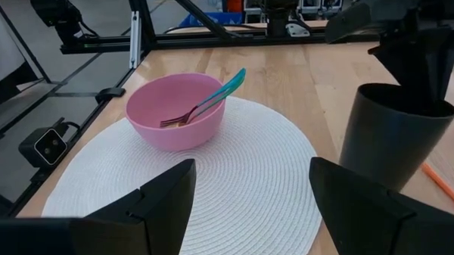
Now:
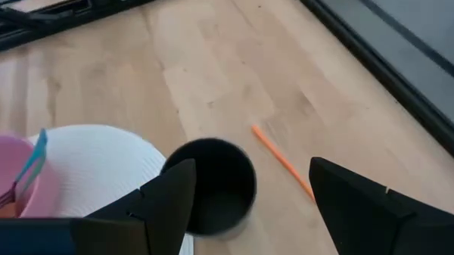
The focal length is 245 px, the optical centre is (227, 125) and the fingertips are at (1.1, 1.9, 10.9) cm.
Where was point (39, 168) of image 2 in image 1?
[218, 100]
